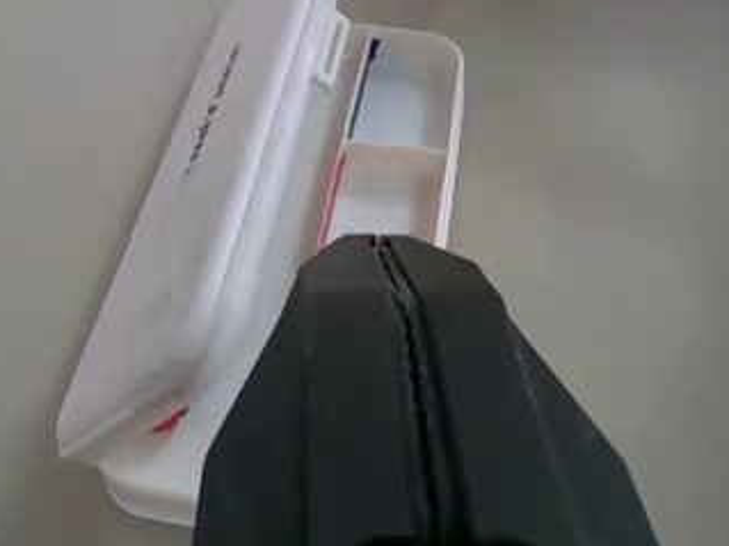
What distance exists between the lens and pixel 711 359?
0.286 metres

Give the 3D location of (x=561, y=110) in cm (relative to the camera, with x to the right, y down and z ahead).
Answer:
(7.5, -6.3, 34.6)

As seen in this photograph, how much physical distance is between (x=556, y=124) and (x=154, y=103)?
15.7 cm

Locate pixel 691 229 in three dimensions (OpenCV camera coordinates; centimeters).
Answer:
(11.3, -1.6, 31.6)

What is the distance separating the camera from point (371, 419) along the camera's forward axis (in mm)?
66

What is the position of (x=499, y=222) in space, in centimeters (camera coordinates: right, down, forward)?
(4.6, -1.8, 31.2)

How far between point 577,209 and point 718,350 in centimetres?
6.7

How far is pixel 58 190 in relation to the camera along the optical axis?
328 mm

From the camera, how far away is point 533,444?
6.6 centimetres

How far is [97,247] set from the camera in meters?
0.313

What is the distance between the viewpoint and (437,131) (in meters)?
0.333

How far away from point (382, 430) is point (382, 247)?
2.7 centimetres

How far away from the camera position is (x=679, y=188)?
0.327m

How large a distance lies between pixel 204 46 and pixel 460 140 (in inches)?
4.62

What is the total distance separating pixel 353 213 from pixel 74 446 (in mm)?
123

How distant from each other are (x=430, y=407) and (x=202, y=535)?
19 mm

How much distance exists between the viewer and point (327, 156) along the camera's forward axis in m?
0.322

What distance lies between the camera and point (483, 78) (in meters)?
0.353
